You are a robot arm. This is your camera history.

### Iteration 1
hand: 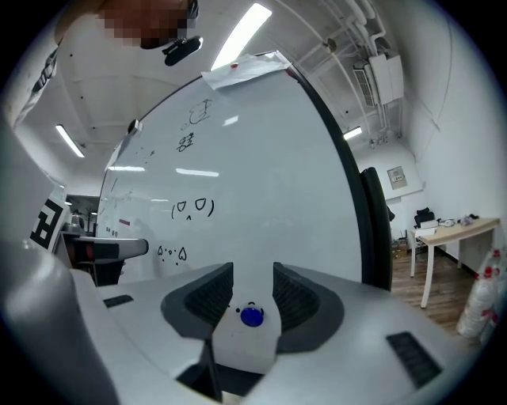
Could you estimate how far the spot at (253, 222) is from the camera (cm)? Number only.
14.8
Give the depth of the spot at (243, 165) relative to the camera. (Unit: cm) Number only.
17.0
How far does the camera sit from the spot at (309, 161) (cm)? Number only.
14.5

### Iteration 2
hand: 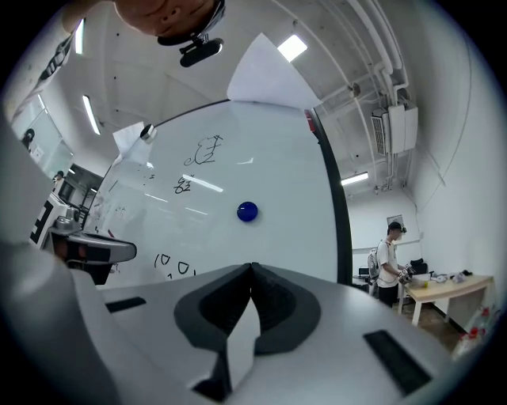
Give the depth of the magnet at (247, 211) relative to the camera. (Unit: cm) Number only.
16.3
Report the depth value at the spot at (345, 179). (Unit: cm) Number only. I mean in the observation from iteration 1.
12.7
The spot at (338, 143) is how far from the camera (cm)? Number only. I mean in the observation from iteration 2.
205.9
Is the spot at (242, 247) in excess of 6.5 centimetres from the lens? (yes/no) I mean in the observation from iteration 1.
yes
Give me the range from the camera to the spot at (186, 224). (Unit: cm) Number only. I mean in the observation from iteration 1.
17.7
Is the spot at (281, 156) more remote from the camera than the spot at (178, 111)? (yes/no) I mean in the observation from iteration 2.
no
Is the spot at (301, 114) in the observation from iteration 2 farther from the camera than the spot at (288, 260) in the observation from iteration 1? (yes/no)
yes
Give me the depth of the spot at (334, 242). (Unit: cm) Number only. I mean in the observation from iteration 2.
13.0
